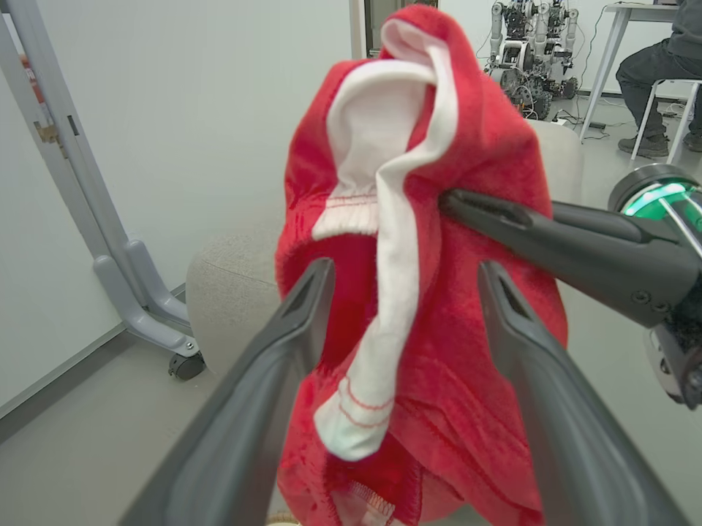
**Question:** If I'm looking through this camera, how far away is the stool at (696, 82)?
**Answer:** 131.2 cm.

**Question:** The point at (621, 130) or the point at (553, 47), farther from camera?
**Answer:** The point at (553, 47).

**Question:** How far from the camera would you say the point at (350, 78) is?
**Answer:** 9.9 cm.

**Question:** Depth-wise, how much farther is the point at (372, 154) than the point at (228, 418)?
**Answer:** 4.5 cm.

